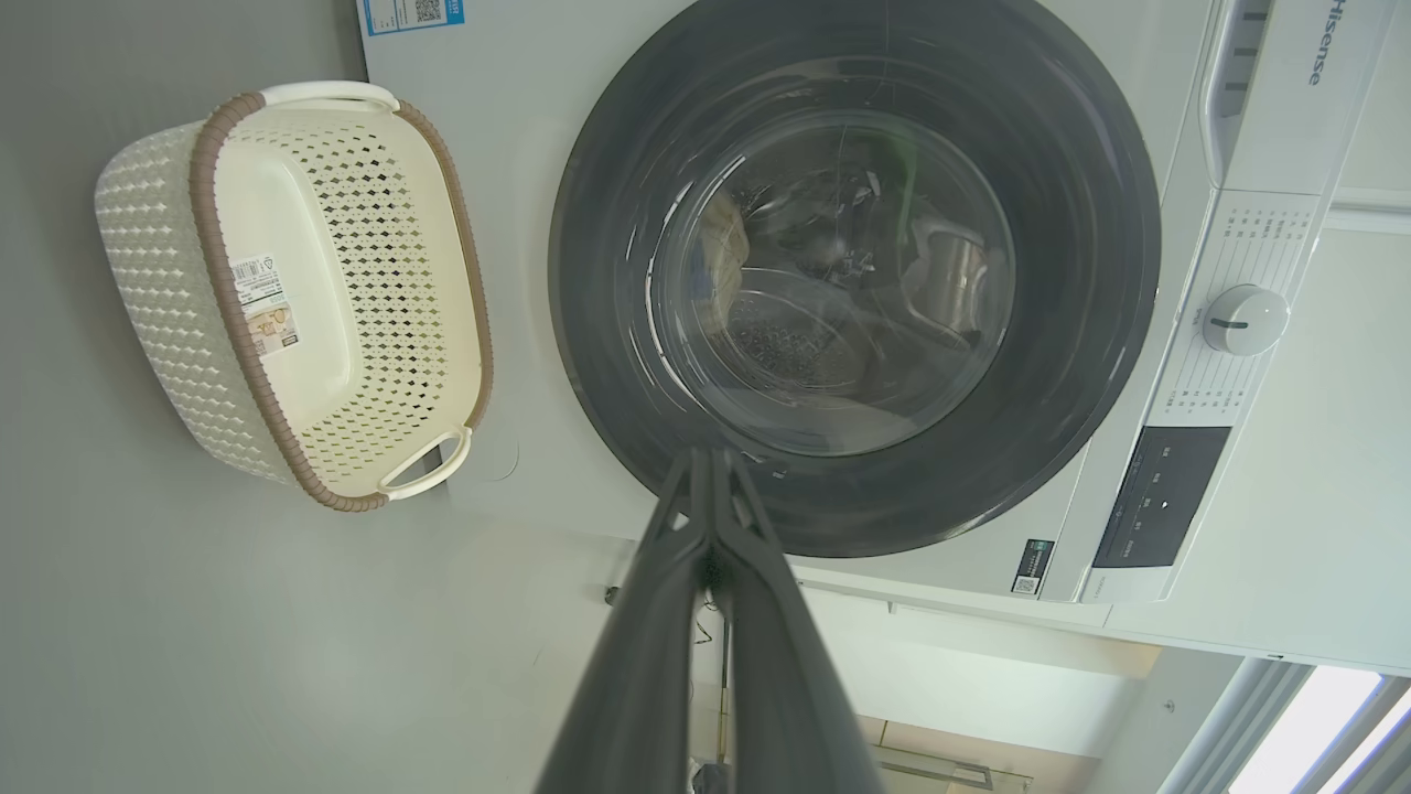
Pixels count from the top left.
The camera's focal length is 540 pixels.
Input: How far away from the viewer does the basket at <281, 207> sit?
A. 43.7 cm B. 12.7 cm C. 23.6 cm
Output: A.
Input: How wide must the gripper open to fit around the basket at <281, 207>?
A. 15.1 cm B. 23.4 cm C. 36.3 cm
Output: B.
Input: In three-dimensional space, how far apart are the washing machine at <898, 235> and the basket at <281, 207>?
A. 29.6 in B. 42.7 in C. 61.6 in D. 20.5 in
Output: D.
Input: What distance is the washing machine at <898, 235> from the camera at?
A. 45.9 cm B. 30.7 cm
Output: A.
